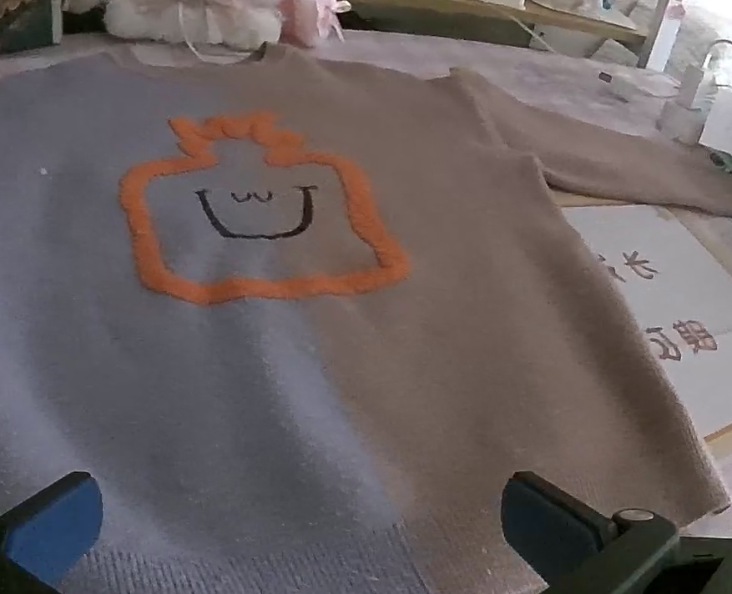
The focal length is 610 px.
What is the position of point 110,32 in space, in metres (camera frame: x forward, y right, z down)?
(0.484, -0.219, -0.238)

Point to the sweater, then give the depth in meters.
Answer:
[236,375], 0.243 meters

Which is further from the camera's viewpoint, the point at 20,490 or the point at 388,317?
the point at 388,317

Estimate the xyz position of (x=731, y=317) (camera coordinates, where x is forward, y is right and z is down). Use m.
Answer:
(0.366, 0.245, 0.010)

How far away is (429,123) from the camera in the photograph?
44.4 centimetres

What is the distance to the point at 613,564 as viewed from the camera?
0.075 metres

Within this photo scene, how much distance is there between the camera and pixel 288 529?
198mm

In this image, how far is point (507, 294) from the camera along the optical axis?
0.314 m

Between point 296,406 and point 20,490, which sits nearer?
point 20,490

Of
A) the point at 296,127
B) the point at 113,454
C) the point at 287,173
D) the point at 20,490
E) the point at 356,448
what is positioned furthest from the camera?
the point at 296,127

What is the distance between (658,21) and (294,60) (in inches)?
22.14

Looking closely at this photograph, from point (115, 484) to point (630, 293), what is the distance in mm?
303

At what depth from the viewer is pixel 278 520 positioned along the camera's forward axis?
200 millimetres

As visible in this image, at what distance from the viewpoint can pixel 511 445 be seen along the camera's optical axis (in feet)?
0.803

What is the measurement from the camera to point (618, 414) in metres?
0.267

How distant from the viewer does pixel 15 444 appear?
0.196 meters

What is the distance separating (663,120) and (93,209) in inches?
22.21

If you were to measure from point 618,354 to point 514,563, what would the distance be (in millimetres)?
129
